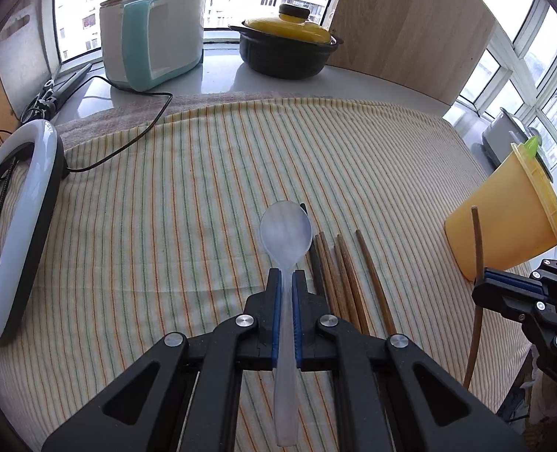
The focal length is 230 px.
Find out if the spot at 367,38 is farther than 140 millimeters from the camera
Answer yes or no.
Yes
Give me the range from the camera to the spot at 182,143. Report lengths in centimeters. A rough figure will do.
Approximately 20 centimeters
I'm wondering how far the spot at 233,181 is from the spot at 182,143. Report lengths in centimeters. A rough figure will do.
Approximately 7 centimeters
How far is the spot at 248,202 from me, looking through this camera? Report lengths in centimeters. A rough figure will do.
Approximately 18 centimeters
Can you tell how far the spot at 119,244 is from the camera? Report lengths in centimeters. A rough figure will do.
Approximately 14 centimeters
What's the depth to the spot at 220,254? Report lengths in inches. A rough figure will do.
Approximately 6 inches
